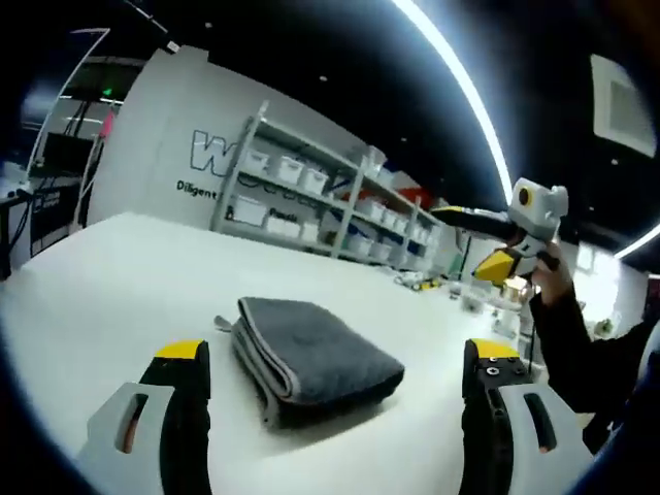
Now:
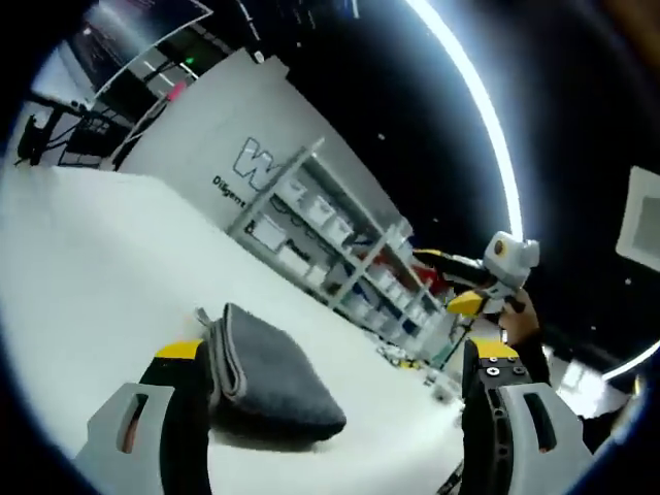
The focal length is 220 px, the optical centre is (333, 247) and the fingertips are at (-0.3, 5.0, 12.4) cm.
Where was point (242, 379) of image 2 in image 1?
[290, 375]
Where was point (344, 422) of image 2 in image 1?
[403, 369]
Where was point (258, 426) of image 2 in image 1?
[320, 413]
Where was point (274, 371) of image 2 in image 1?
[317, 350]
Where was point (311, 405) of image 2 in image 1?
[367, 369]
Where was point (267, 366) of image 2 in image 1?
[307, 348]
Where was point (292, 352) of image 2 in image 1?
[324, 320]
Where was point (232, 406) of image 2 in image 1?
[292, 407]
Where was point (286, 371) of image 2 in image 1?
[327, 345]
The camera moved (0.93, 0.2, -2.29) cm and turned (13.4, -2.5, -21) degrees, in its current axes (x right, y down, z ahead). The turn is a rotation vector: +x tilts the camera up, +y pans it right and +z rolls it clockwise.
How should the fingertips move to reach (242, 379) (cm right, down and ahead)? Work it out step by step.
In image 1: (290, 375)
Lens distortion: too large to triangulate
Depth ≈ 16.0 cm
Right of the camera ≈ -8.3 cm
Down from the camera ≈ 12.0 cm
From the fingertips = (right, down, depth) − fingertips = (-8.3, 12.0, 16.0) − (-0.3, 5.0, 12.4) = (-8.0, 7.0, 3.6) cm
Between the fingers? no
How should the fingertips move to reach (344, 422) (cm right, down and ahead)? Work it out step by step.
In image 1: (403, 369)
Lens distortion: too large to triangulate
Depth ≈ 20.0 cm
Right of the camera ≈ 1.3 cm
Down from the camera ≈ 20.9 cm
From the fingertips = (right, down, depth) − fingertips = (1.3, 20.9, 20.0) − (-0.3, 5.0, 12.4) = (1.6, 15.9, 7.6) cm
Between the fingers? no
